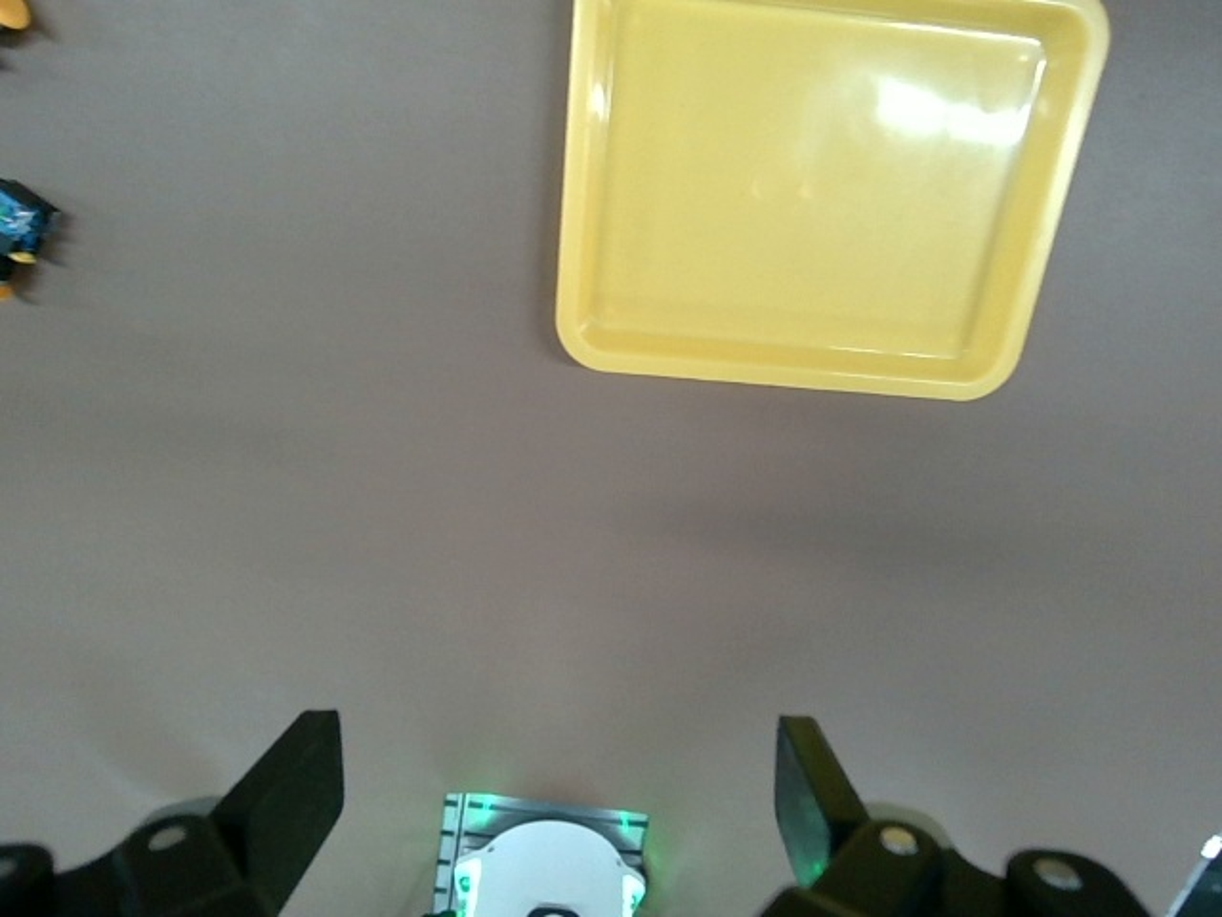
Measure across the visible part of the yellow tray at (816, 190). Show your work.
Real size: about 33.2 cm
Opposite edges: (566, 173), (1062, 201)
Size in pixels = sqrt((1062 - 566)^2 + (201 - 173)^2) = 497 px
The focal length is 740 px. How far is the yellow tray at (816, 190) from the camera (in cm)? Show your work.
Distance from the camera = focal length * real size / size in pixels = 740 * 33.2 / 497 = 49.4 cm
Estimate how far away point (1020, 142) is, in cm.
50.1
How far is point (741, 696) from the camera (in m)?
0.662
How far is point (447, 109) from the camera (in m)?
0.489
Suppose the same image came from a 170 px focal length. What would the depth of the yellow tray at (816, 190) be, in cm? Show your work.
Distance from the camera = focal length * real size / size in pixels = 170 * 33.2 / 497 = 11.4 cm
